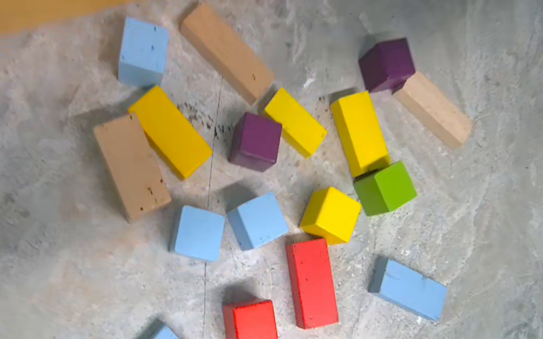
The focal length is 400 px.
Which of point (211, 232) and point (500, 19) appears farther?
point (500, 19)

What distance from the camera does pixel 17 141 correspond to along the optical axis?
25.8 centimetres

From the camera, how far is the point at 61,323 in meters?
0.244

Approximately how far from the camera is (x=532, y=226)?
15.90 inches

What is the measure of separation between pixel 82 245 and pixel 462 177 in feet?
1.082

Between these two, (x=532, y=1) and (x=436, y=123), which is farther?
(x=532, y=1)

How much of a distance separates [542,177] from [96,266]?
0.420 metres

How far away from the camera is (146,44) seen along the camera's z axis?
0.273 meters

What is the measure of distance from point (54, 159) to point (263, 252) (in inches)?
6.31

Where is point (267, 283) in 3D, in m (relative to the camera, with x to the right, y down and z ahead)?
(-0.004, 0.083, 0.299)

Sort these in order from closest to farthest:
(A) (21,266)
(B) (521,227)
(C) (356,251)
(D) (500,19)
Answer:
(A) (21,266)
(C) (356,251)
(B) (521,227)
(D) (500,19)

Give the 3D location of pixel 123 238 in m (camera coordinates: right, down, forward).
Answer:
(-0.104, 0.046, 0.269)

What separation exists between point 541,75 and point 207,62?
349mm

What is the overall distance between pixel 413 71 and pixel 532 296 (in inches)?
9.07

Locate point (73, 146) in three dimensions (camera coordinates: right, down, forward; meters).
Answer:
(-0.137, -0.013, 0.270)

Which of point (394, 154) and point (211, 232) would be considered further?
point (394, 154)

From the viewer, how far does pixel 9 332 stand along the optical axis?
232 millimetres

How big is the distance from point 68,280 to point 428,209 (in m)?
0.297

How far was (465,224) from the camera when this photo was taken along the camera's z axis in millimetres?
376

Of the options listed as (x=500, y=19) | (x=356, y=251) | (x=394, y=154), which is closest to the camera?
(x=356, y=251)

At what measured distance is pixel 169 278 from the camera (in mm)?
274

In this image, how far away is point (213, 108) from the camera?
0.313 m

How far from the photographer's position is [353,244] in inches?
13.05
